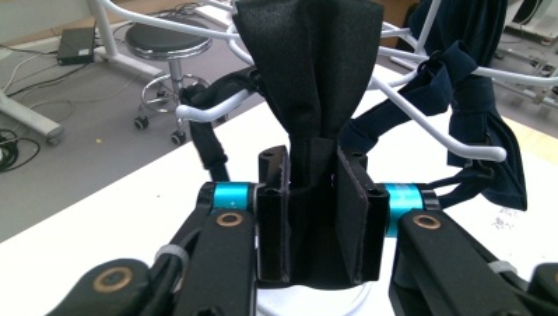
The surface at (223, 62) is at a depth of 1.842 metres.
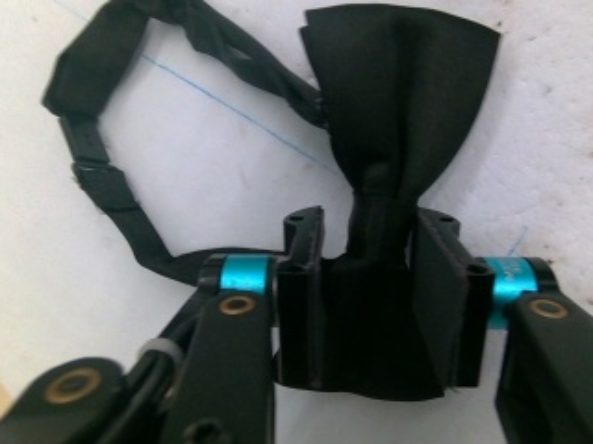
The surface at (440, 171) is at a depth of 0.096 metres.
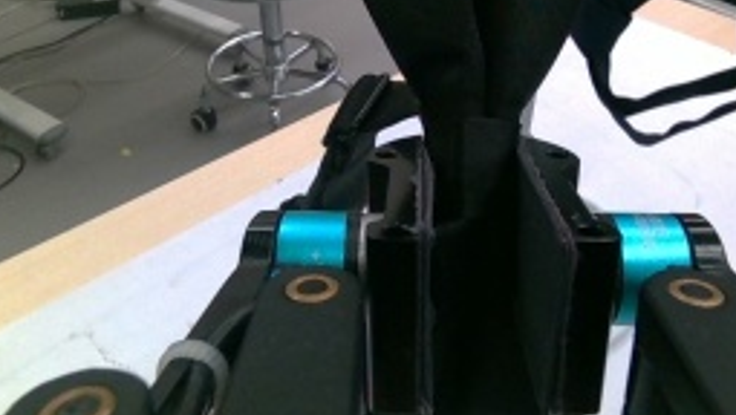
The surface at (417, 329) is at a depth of 0.082 metres.
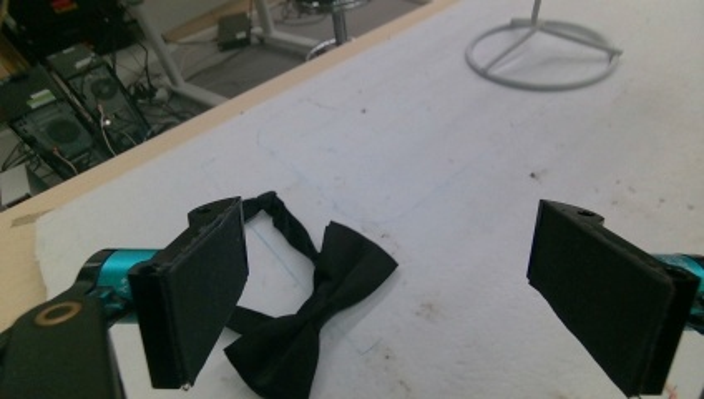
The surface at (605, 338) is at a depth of 0.071 metres.
